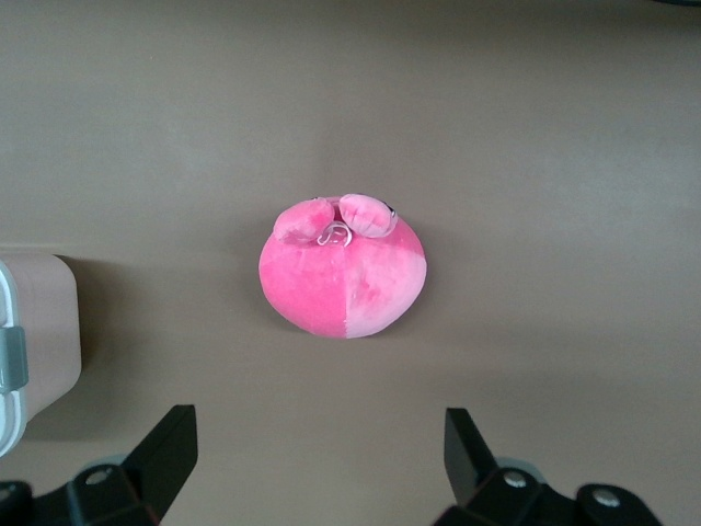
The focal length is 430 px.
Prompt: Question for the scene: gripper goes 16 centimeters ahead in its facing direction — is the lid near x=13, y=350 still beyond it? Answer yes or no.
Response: yes

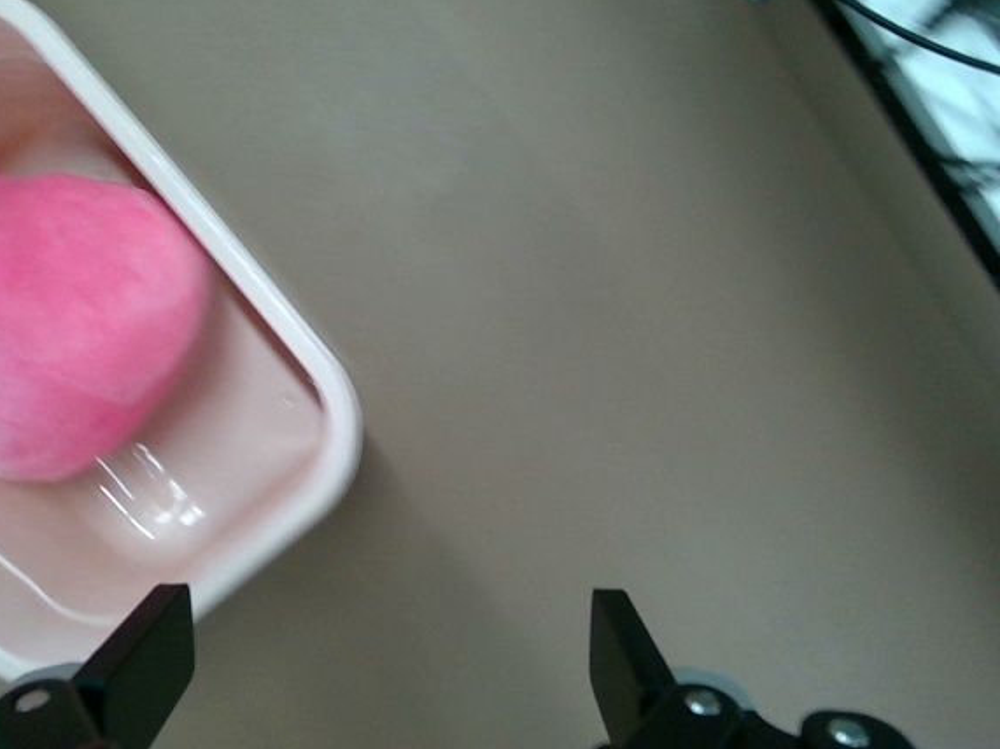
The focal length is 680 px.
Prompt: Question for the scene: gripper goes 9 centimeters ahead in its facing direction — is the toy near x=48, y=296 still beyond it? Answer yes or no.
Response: yes

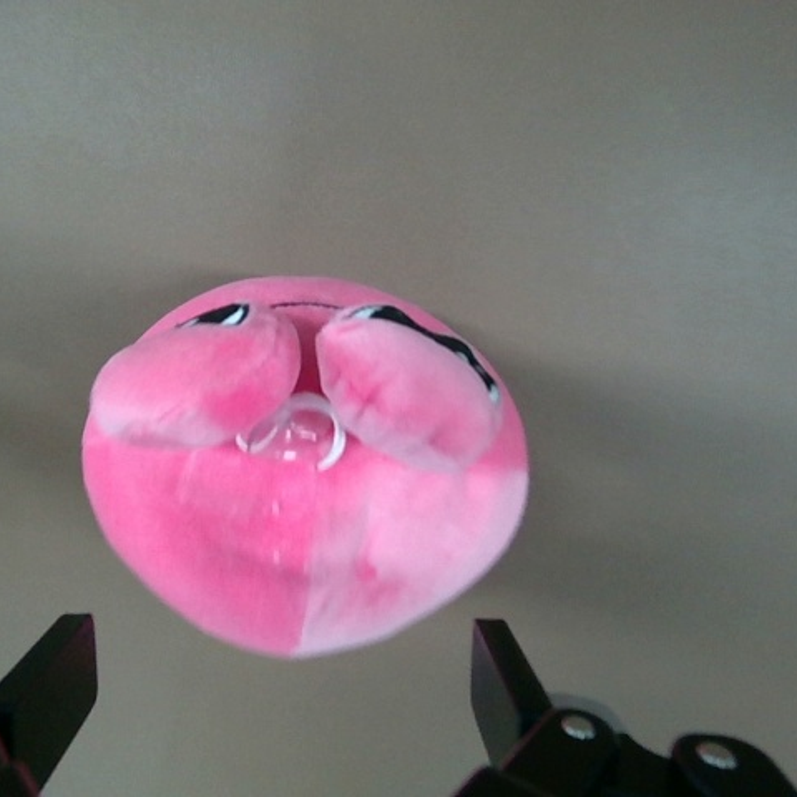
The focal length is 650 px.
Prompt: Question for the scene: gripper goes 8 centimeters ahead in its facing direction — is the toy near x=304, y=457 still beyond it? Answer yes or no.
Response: no

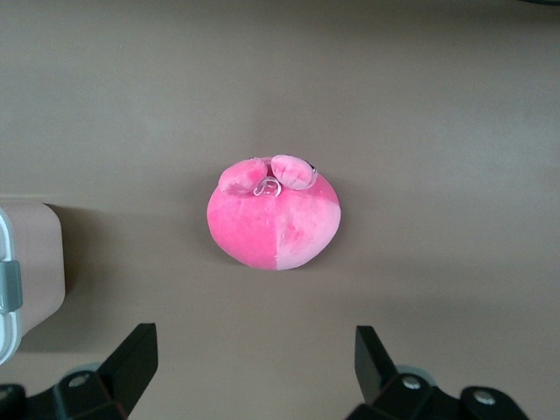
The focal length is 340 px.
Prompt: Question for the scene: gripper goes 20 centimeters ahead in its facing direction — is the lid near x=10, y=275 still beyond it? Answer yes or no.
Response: yes

